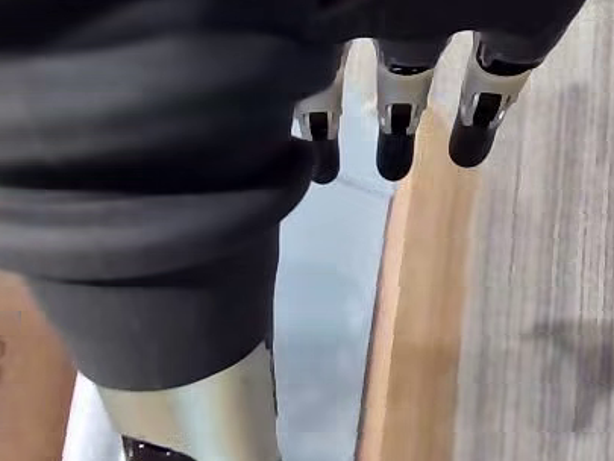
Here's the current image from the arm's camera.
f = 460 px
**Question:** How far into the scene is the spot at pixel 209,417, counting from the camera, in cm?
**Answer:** Maybe 6.3 cm.

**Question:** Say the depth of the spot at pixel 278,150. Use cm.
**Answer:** Its depth is about 5.8 cm.

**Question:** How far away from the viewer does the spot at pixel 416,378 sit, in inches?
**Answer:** Looks like 20.4 in.

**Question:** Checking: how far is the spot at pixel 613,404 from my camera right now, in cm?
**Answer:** 48.5 cm, roughly.

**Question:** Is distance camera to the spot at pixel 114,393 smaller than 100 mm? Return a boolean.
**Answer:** true

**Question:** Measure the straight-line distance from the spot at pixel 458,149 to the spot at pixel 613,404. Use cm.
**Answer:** roughly 48.1 cm

